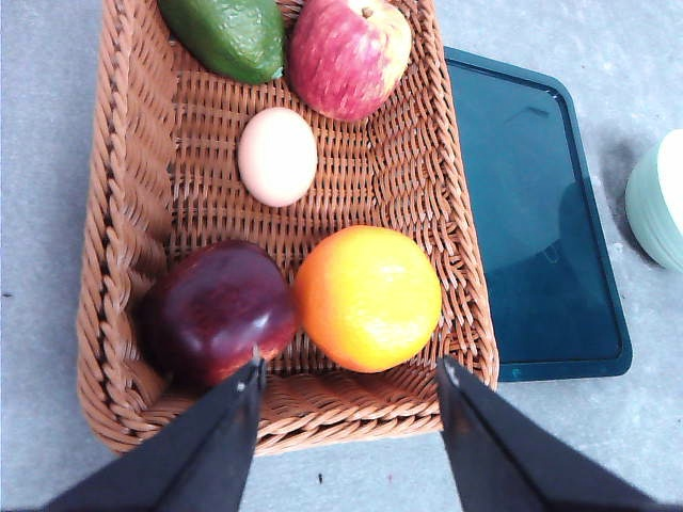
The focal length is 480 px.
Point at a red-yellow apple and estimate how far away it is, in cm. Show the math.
Location: (350, 54)
Endpoints: (287, 60), (409, 60)
Apparent size = 409 - 287 = 122 px
Real size ~ 7.3 cm
Depth = focal length * real size / apparent size = 480 * 7.3 / 122 = 28.7 cm
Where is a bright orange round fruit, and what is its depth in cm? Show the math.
Location: (368, 297)
Endpoints: (328, 237), (409, 359)
Apparent size = sqrt((409 - 328)**2 + (359 - 237)**2) = 146 px
Real size ~ 7.4 cm
Depth = focal length * real size / apparent size = 480 * 7.4 / 146 = 24.3 cm
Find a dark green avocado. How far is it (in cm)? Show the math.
Location: (228, 34)
Endpoints: (181, 42), (284, 42)
Apparent size = 284 - 181 = 103 px
Real size ~ 6.0 cm
Depth = focal length * real size / apparent size = 480 * 6.0 / 103 = 28.0 cm
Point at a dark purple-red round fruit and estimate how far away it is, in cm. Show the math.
Location: (218, 309)
Endpoints: (141, 347), (284, 280)
Apparent size = sqrt((284 - 141)**2 + (347 - 280)**2) = 158 px
Real size ~ 7.0 cm
Depth = focal length * real size / apparent size = 480 * 7.0 / 158 = 21.3 cm
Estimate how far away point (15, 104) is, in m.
0.26
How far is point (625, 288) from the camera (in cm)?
42.4
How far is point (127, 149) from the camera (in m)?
0.22
